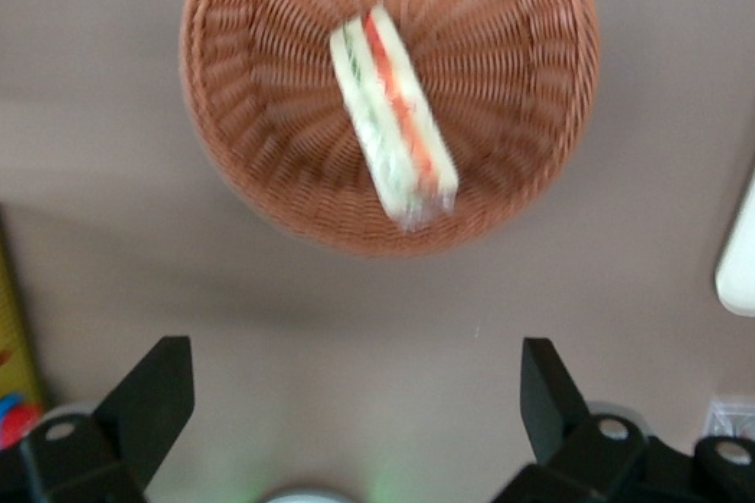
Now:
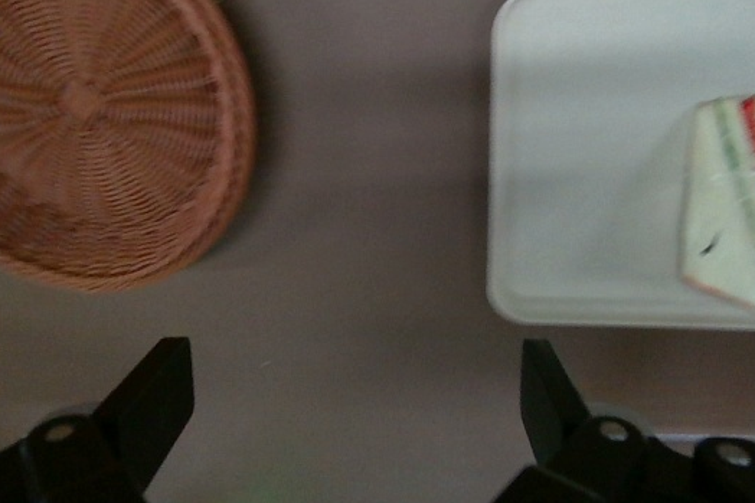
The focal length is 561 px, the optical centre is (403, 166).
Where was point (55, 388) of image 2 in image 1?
[251, 339]
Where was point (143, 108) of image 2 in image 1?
[451, 81]
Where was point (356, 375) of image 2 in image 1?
[562, 346]
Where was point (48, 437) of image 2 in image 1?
on the gripper
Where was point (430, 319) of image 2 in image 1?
[648, 301]
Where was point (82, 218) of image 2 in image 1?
[349, 179]
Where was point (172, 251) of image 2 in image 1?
[469, 223]
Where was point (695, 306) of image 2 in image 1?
out of view
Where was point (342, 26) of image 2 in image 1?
[664, 31]
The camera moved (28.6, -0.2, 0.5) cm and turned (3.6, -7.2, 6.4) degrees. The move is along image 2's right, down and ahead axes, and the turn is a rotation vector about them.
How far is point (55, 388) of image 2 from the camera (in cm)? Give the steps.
In image 1: (251, 339)
Lens distortion: small
Without the rotation = (251, 339) rotated by (-3.6, 7.2, -6.4) degrees = (344, 386)
Shift in x = 344 - 55 = 289 px
Pixels from centre = 344 - 403 = -59 px
Depth = (focal length × move right - pixels from centre × move ahead) / shift = (561 × 28.6 - (-59) × 0.5) / 289 = (16044.6 - (-29.5)) / 289 = 16074.1 / 289 = 55.6 cm
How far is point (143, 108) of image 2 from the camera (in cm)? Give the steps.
In image 1: (451, 81)
Lens distortion: small
Without the rotation = (451, 81) rotated by (-3.6, 7.2, -6.4) degrees = (514, 107)
Shift in x = 514 - 143 = 371 px
Pixels from centre = 514 - 403 = 111 px
Depth = (focal length × move right - pixels from centre × move ahead) / shift = (561 × 28.6 - 111 × 0.5) / 371 = (16044.6 - 55.5) / 371 = 15989.1 / 371 = 43.1 cm
